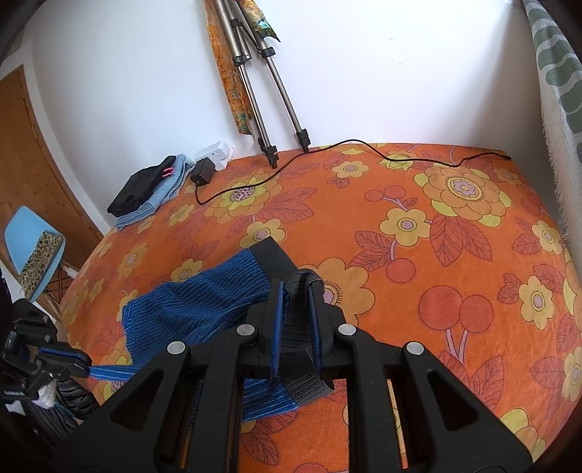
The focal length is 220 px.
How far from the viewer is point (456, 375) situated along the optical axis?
4.70 inches

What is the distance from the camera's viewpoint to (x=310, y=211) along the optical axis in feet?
1.090

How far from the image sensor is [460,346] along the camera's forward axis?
0.448 feet

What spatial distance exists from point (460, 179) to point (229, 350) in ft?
1.297

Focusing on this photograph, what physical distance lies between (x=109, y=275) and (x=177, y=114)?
0.480 metres

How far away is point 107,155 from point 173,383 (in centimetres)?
121.7

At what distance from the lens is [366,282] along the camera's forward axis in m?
0.220

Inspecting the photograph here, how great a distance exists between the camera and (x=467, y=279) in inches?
7.05

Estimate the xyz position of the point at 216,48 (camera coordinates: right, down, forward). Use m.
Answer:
(-0.166, -0.398, 0.353)

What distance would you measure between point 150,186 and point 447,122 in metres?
0.728

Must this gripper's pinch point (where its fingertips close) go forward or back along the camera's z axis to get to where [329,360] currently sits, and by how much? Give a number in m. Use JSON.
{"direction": "back", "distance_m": 0.062}

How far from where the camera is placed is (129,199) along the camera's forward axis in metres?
0.452

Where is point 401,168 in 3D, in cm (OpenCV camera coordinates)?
(19.3, -10.9, 35.5)

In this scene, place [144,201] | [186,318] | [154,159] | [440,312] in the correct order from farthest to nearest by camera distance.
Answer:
[154,159], [144,201], [186,318], [440,312]

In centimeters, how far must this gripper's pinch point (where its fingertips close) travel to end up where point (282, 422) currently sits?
12.6

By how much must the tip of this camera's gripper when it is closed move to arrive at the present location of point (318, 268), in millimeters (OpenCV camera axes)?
(28, 7, 123)

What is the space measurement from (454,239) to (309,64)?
41.4 cm

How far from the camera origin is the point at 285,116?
0.476 meters

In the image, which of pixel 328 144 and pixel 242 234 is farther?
pixel 328 144

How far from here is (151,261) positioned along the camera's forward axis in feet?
1.187

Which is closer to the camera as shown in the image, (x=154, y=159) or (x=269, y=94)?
(x=269, y=94)

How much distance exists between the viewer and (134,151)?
2.304ft

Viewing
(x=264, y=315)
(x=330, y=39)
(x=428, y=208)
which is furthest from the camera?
(x=330, y=39)

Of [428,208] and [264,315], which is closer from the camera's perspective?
[264,315]

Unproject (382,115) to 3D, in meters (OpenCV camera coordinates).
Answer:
(0.190, -0.241, 0.401)

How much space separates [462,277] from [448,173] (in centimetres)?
21.2

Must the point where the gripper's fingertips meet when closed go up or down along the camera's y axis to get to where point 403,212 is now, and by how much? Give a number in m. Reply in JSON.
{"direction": "up", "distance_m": 0.060}
